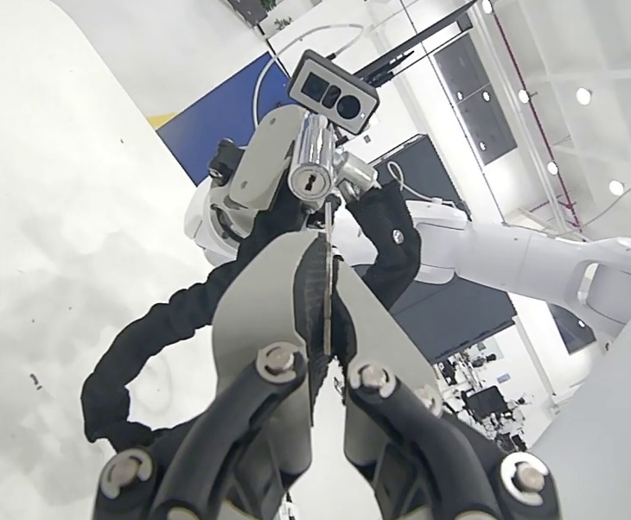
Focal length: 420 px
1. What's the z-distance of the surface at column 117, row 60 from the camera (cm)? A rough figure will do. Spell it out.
two hundred thirty-seven centimetres
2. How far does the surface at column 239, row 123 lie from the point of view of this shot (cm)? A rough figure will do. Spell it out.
one hundred sixteen centimetres
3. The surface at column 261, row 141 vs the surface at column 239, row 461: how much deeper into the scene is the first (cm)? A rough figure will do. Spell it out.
sixteen centimetres
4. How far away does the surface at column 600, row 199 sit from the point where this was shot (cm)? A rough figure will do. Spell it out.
six hundred two centimetres
